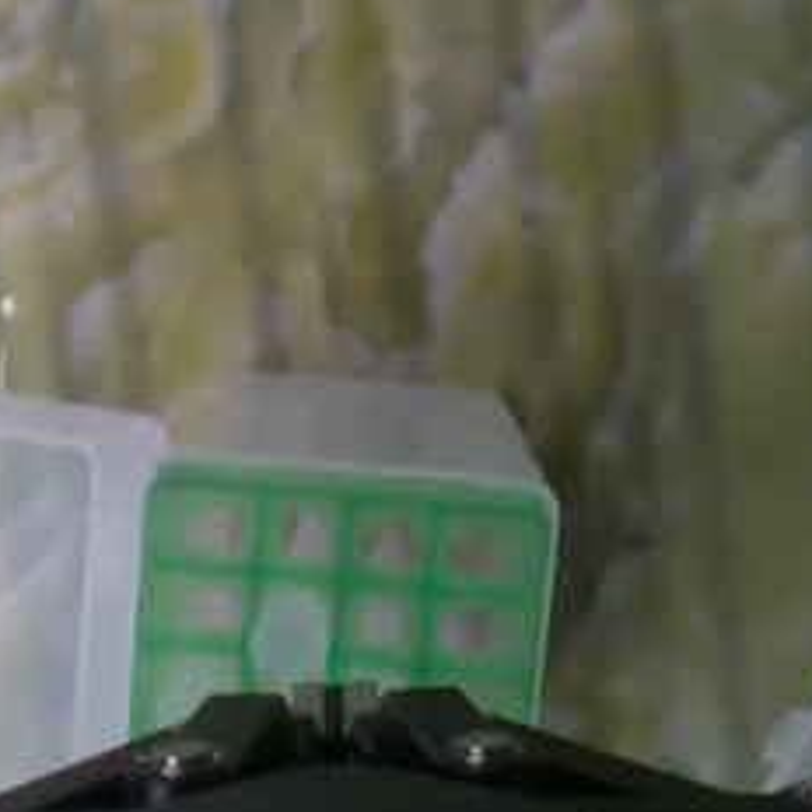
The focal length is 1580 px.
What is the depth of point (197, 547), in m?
0.32
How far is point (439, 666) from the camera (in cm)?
31.8
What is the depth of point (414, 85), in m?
0.44
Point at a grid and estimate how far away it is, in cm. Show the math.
Position in the image: (327, 575)
Endpoints: (142, 597), (543, 623)
Size in the image = sqrt((543 - 142)**2 + (623 - 597)**2) = 402 px
Real size ~ 8.1 cm
Depth = focal length * real size / size in the image = 1580 * 8.1 / 402 = 31.8 cm
